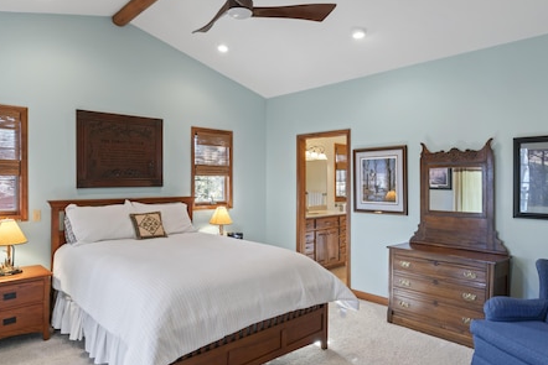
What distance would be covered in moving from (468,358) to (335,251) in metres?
3.18

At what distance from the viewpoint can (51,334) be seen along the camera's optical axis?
3.59 meters

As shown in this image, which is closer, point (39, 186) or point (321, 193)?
point (39, 186)

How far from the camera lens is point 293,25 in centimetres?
405

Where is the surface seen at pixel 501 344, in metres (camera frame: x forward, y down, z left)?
(2.78, 1.14, -1.60)

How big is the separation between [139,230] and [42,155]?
1280 millimetres

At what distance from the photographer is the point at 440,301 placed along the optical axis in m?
3.71

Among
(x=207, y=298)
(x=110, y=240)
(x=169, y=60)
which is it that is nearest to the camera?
(x=207, y=298)

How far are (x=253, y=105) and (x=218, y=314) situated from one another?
4032mm

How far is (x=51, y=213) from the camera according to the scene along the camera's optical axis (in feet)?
12.9

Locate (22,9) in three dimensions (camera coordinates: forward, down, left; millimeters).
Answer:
(3669, -1725, 2497)

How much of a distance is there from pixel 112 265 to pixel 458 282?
3034mm

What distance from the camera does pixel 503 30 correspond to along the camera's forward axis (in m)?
3.54

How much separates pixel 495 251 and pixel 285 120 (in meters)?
3.26

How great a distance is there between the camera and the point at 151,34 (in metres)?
4.78

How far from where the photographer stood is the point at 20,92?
12.3 ft

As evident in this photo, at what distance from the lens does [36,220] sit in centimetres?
385

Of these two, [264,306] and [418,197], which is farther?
[418,197]

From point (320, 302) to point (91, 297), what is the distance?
182 centimetres

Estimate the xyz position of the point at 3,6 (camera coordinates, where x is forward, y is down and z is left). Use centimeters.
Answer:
(351, -168, 259)

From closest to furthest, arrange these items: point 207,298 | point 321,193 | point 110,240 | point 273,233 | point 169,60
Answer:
point 207,298 → point 110,240 → point 169,60 → point 273,233 → point 321,193

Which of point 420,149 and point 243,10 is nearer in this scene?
point 243,10

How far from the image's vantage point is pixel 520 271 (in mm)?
3650
